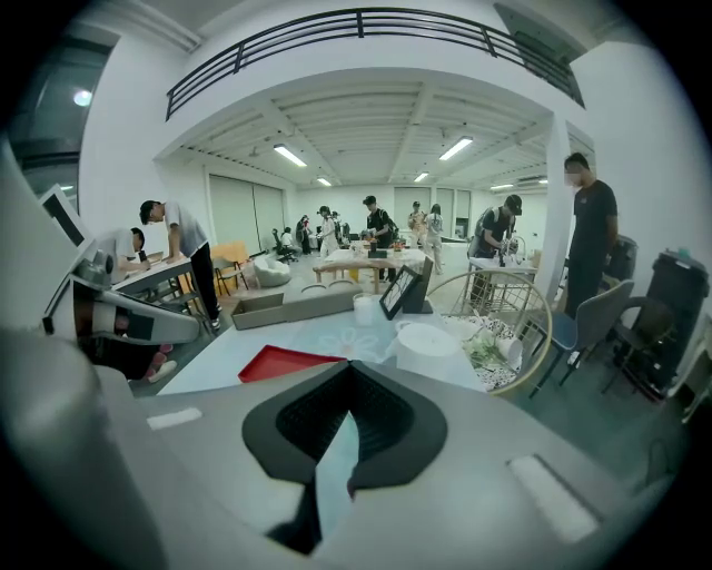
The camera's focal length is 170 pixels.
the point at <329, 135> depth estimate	2491 millimetres.
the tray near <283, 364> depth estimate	311 millimetres.
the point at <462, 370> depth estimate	271 millimetres.
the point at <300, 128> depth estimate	2166 millimetres.
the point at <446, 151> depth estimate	2325 millimetres.
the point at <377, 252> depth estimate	2038 millimetres.
